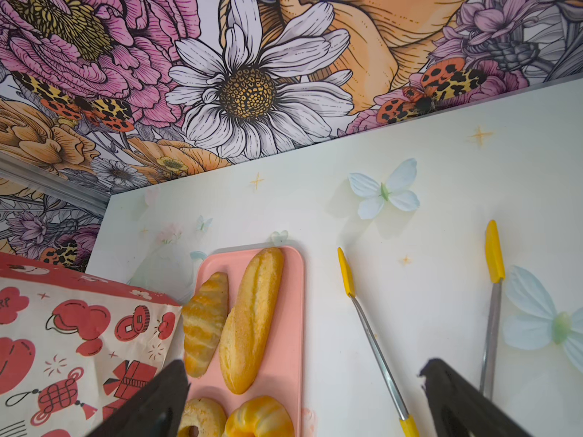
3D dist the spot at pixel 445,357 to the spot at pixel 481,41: 36.3 cm
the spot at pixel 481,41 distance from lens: 30.0 cm
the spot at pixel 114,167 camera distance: 63.1 cm
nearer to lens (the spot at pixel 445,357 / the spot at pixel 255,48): the spot at pixel 445,357
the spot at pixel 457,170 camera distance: 33.3 cm
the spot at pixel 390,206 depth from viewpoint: 35.9 cm
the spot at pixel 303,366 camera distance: 33.4 cm
